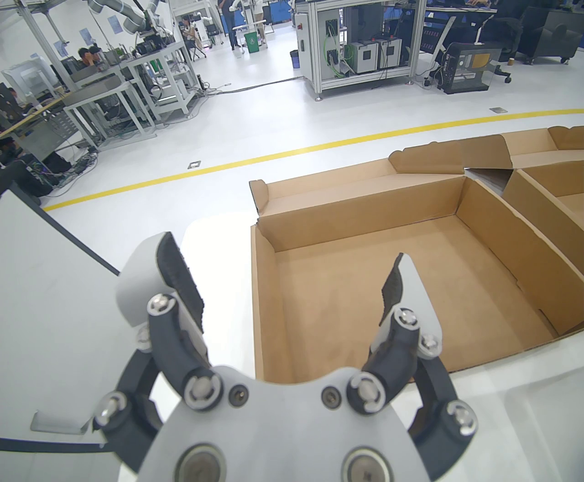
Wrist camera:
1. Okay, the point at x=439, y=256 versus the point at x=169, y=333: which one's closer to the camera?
In the depth comparison of the point at x=439, y=256 and the point at x=169, y=333, the closer one is the point at x=169, y=333.
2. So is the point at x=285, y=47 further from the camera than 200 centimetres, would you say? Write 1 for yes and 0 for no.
1
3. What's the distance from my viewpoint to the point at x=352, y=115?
The range from the camera to the point at x=352, y=115 is 230 centimetres.
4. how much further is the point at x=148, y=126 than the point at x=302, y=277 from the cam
The camera's distance to the point at x=148, y=126 is greater than its distance to the point at x=302, y=277 by 292 centimetres.
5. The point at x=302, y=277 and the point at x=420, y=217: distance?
A straight line from the point at x=302, y=277 to the point at x=420, y=217 would be 21 centimetres long.
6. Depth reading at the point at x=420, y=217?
The point at x=420, y=217 appears at a camera distance of 33 centimetres.
